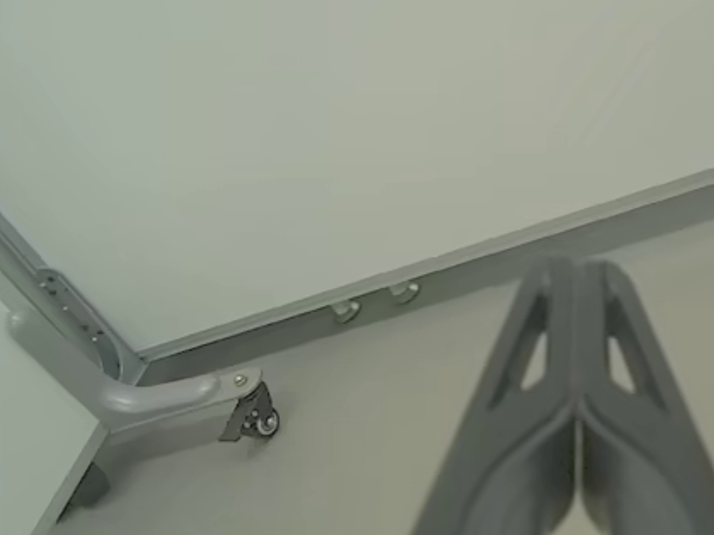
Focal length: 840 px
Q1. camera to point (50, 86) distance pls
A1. That's 975 millimetres.

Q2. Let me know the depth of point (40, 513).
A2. Roughly 991 millimetres from the viewpoint.

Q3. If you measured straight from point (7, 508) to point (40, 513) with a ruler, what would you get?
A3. It comes to 41 millimetres.

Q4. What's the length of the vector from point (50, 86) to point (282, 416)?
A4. approx 455 millimetres

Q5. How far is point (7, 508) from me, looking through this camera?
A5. Estimated at 958 millimetres.

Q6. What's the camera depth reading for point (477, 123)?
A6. It's roughly 893 millimetres from the lens.

